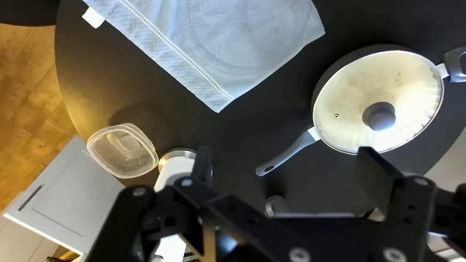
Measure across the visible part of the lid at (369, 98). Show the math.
True size ~ 26.9 cm
Opposite edges: (311, 103), (443, 94)
Apparent size = sqrt((443 - 311)**2 + (103 - 94)**2) = 132 px
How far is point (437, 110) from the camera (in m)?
0.577
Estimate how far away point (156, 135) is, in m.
0.758
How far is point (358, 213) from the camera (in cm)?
91.8
